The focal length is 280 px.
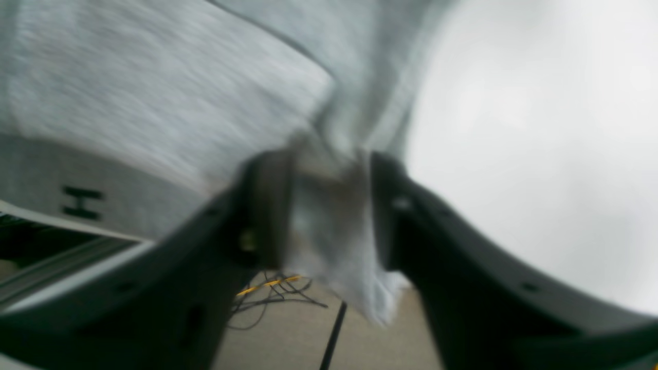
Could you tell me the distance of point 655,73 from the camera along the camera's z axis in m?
0.106

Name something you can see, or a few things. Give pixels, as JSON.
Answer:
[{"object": "T-shirt", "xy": [154, 103]}]

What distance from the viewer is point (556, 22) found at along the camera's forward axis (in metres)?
0.111
